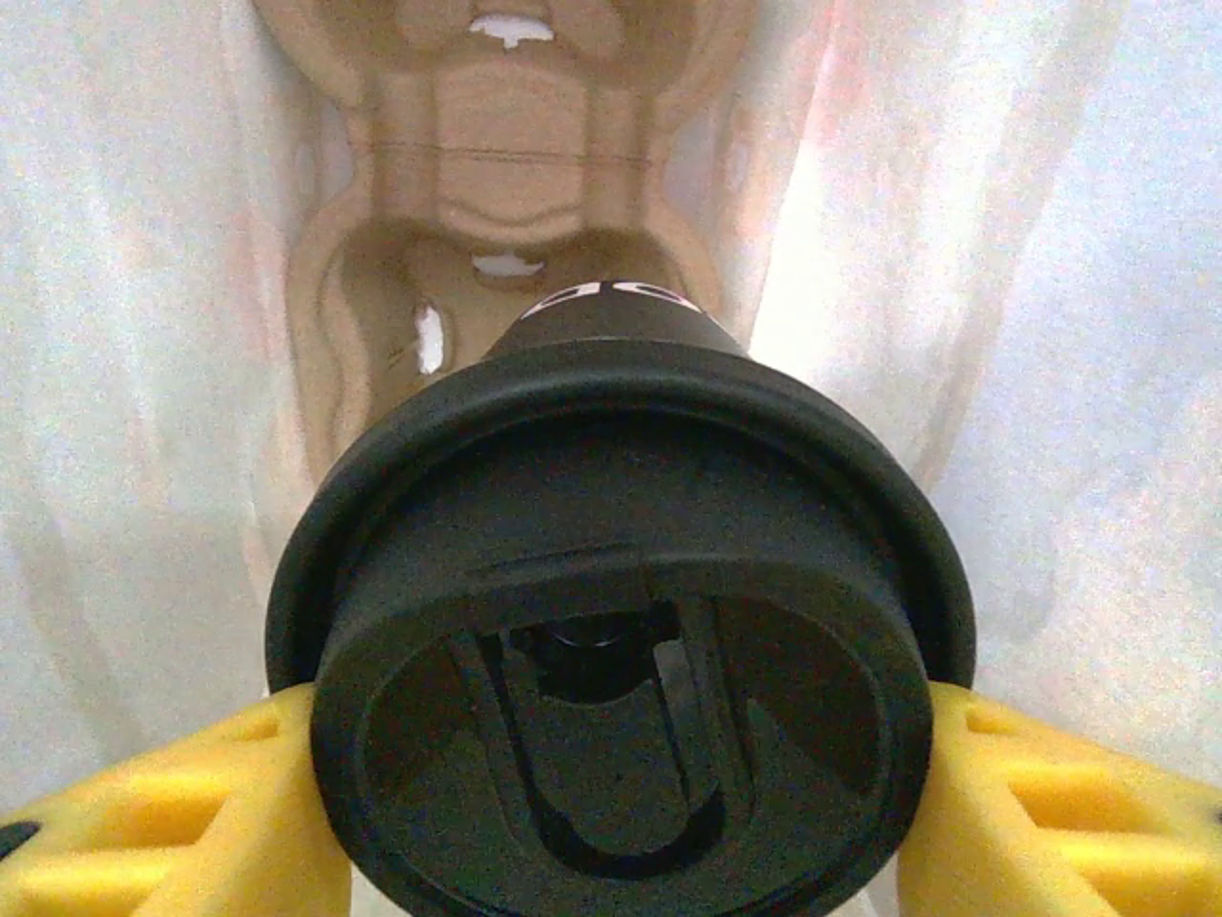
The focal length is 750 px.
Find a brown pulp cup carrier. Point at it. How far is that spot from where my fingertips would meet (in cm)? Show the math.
Where the fingertips would meet: pixel (624, 737), depth ≈ 9.4 cm
Brown pulp cup carrier: pixel (516, 123), depth ≈ 21.0 cm
Ahead = object depth − fingertip depth = 21.0 − 9.4 = 11.6 cm
Right of the fingertips ≈ -2.9 cm
Down from the fingertips ≈ -12.9 cm
Total distance = √(ahead² + right² + down²) = √(11.6² + (-2.9)² + (-12.9)²) = 17.6 cm
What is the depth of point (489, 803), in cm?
8.1
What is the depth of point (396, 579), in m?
0.072
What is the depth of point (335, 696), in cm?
7.3
